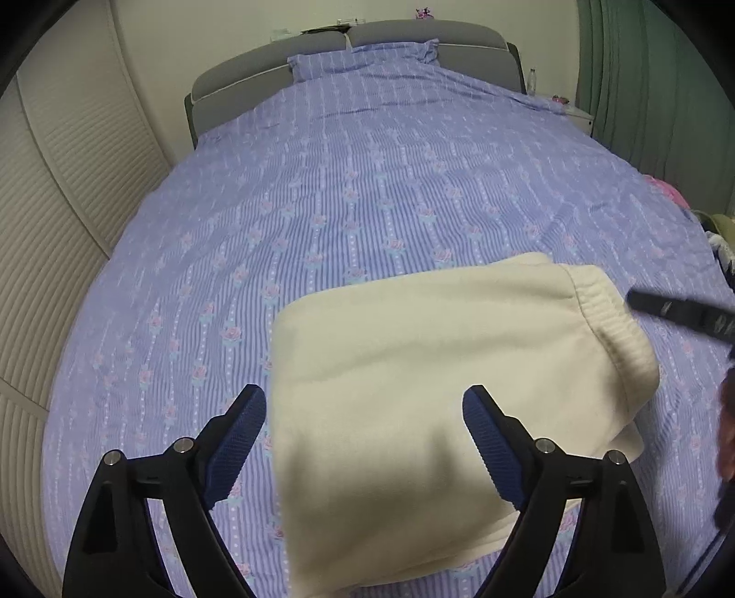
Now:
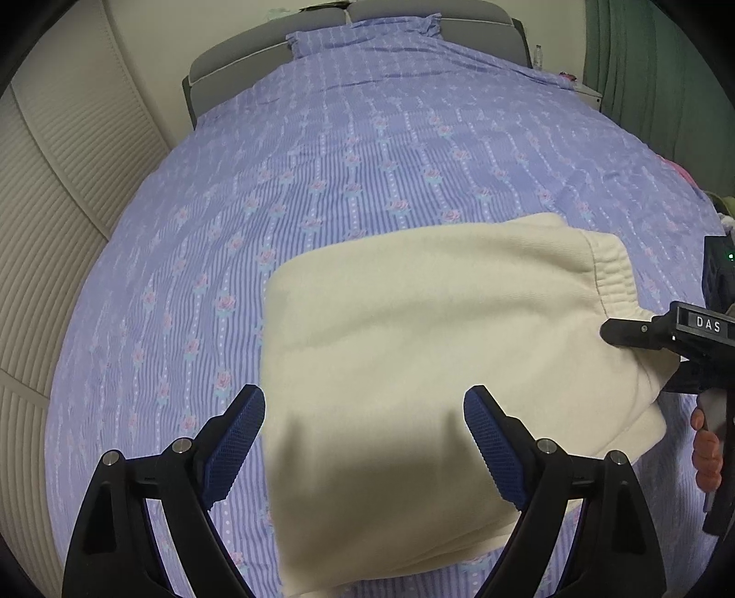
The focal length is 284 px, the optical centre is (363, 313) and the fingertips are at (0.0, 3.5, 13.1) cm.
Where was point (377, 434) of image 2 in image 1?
[376, 455]
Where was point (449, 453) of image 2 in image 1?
[442, 473]
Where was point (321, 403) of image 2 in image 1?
[326, 429]
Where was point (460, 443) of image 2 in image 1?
[452, 464]
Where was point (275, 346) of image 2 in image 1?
[283, 379]
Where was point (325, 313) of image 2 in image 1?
[329, 350]
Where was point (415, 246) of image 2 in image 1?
[412, 290]
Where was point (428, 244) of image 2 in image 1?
[424, 288]
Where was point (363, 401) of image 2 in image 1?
[367, 430]
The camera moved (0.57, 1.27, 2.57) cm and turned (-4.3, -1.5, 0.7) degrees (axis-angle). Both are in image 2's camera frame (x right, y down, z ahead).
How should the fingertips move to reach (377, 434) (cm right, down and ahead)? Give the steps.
Match in image 1: (376, 455)
Lens distortion: small
Without the rotation = (376, 455) rotated by (4.3, 1.5, -0.7) degrees = (384, 429)
Disparity in x = 384 - 377 = 7 px, too small to triangulate
Depth by eye ≈ 15.7 cm
Right of the camera ≈ 0.8 cm
Down from the camera ≈ 7.2 cm
From the fingertips = (right, down, depth) - fingertips = (0.8, 7.2, 15.7) - (0.0, 3.5, 13.1) = (0.8, 3.7, 2.6) cm
Is that point where the fingertips would close? no
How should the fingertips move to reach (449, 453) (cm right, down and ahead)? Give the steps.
Match in image 1: (442, 473)
Lens distortion: too large to triangulate
Depth by eye ≈ 14.5 cm
Right of the camera ≈ 5.0 cm
Down from the camera ≈ 8.2 cm
From the fingertips = (right, down, depth) - fingertips = (5.0, 8.2, 14.5) - (0.0, 3.5, 13.1) = (5.0, 4.7, 1.4) cm
Is that point where the fingertips would close? no
